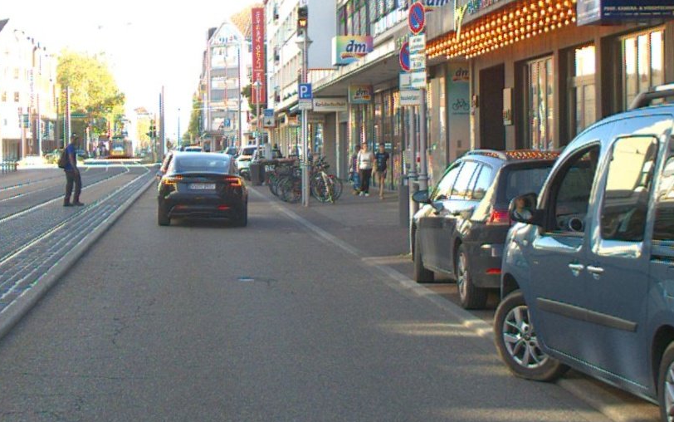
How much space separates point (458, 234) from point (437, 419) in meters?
5.68

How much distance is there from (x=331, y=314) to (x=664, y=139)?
19.5 feet

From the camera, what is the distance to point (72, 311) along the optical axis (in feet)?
41.3

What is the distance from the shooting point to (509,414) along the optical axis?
819cm

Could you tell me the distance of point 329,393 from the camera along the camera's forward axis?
8614 mm

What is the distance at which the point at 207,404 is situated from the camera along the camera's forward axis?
322 inches

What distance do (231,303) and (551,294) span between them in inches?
200

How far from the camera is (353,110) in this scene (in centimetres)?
5401

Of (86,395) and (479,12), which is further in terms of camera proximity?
(479,12)

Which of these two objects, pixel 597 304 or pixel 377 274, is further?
pixel 377 274

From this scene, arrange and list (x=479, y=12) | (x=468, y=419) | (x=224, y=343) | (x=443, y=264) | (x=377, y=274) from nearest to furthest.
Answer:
(x=468, y=419) < (x=224, y=343) < (x=443, y=264) < (x=377, y=274) < (x=479, y=12)

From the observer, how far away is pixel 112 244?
21.3 m

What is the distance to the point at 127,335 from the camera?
36.5ft

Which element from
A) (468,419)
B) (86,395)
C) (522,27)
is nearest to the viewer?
(468,419)

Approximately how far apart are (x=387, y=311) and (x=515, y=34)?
46.4ft

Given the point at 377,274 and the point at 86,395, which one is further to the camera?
the point at 377,274

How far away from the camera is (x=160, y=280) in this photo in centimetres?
1577

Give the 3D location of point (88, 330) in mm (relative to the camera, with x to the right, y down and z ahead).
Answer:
(-2102, 963, 11263)

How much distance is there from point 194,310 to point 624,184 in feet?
19.9

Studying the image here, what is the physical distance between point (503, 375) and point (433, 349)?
1181 mm

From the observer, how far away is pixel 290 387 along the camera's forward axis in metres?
8.84

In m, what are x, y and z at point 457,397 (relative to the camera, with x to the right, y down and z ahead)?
(0.75, 1.11, 8.59)

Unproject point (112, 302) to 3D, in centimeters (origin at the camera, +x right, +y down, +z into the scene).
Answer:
(-227, 89, 1345)
